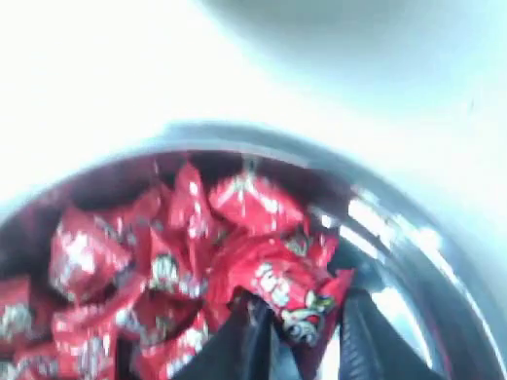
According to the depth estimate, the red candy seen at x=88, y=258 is 18.3 cm from the camera.
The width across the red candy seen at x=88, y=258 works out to 2.7 cm.
